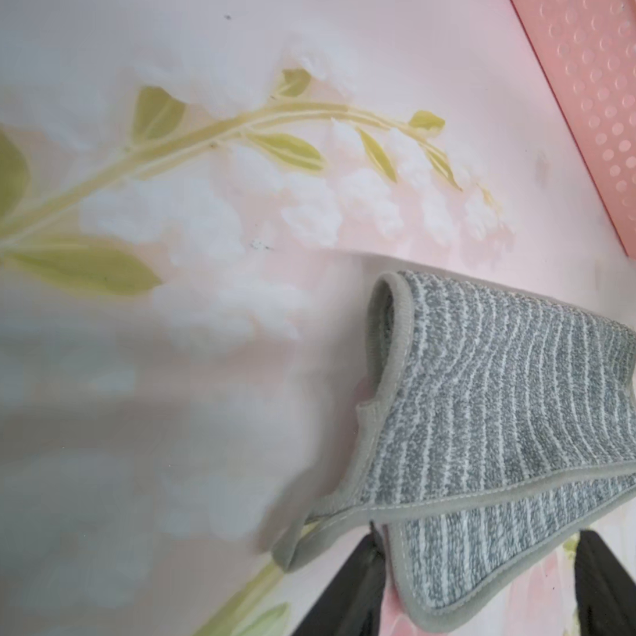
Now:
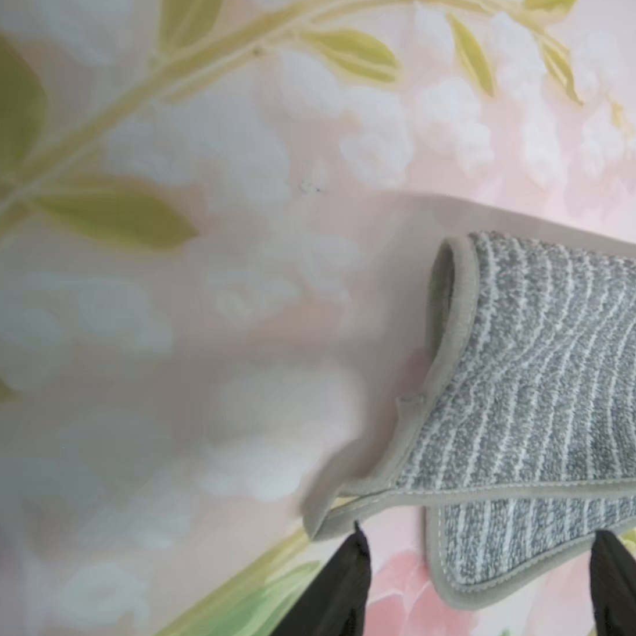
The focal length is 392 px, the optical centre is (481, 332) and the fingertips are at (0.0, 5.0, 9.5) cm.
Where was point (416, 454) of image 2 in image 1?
[376, 466]
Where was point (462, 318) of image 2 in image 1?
[404, 329]
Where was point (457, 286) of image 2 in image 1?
[397, 304]
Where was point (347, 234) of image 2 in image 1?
[293, 282]
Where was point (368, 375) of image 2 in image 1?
[319, 405]
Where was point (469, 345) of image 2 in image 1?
[412, 351]
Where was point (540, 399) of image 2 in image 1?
[472, 412]
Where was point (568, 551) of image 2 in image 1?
[522, 563]
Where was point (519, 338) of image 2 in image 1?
[449, 346]
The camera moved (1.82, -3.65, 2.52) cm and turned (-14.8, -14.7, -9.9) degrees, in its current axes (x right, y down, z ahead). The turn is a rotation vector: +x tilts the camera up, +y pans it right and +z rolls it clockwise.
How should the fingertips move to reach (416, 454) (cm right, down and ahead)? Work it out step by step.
Same point in image 1: (376, 466)
Lens distortion: small
Corrected for the turn = (376, 466) rotated by (14.8, 14.7, 9.9) degrees = (470, 347)
Disparity in y = 347 - 454 = -107 px
Pixels from centre = 347 - 332 = 15 px
Depth = (focal length * move down - pixels from centre * move ahead) / disparity = (392 * (-3.65) - 15 * 2.52) / (-107) = (-1430.8 - 37.8) / (-107) = -1468.6 / (-107) = 13.7 cm
Right of the camera ~ -2.3 cm
Down from the camera ~ 4.0 cm
Offset = (right, down, depth) - fingertips = (-2.3, 4.0, 13.7) - (0.0, 5.0, 9.5) = (-2.3, -1.0, 4.2) cm
Between the fingers? no
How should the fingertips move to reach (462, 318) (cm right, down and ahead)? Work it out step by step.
Same point in image 1: (404, 329)
Lens distortion: small
Corrected for the turn = (404, 329) rotated by (14.8, 14.7, 9.9) degrees = (515, 221)
Disparity in y = 221 - 318 = -97 px
Pixels from centre = 221 - 332 = -111 px
Depth = (focal length * move down - pixels from centre * move ahead) / disparity = (392 * (-3.65) - (-111) * 2.52) / (-97) = (-1430.8 - (-279.72)) / (-97) = -1151.08 / (-97) = 11.9 cm
Right of the camera = (x - centre x) * depth / focal length = (462 - 481) * 11.9 / 392 = -0.6 cm
Down from the camera = (y - centre y) * depth / focal length = (318 - 332) * 11.9 / 392 = -0.4 cm
Offset = (right, down, depth) - fingertips = (-0.6, -0.4, 11.9) - (0.0, 5.0, 9.5) = (-0.6, -5.4, 2.4) cm
Between the fingers? no
